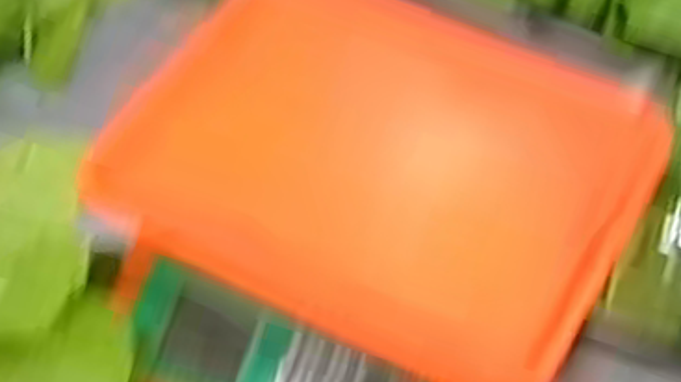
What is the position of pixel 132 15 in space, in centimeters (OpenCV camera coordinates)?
(-16.6, -14.0, 103.0)

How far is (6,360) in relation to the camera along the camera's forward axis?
0.681m

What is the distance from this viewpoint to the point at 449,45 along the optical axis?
0.766m

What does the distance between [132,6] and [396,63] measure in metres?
0.344

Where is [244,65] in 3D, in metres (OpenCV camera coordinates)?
(-0.057, -0.075, 0.766)

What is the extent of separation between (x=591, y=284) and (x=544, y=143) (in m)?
0.093

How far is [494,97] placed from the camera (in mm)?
745

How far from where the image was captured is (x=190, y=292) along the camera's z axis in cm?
74.4

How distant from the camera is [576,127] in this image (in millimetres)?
722

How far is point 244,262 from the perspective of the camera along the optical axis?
76.9 cm

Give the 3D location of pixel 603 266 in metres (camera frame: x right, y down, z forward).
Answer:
(0.146, 0.041, 0.697)

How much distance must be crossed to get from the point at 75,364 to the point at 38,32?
34.5 centimetres

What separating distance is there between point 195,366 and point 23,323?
10.8cm

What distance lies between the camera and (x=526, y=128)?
28.96 inches

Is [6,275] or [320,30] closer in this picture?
[6,275]

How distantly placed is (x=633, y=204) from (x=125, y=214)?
0.298 meters

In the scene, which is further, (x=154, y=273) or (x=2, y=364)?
(x=154, y=273)

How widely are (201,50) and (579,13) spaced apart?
249 millimetres

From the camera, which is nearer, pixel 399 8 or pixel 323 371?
pixel 323 371

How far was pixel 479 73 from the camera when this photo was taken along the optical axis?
0.750 metres

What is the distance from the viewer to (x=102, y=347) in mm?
680
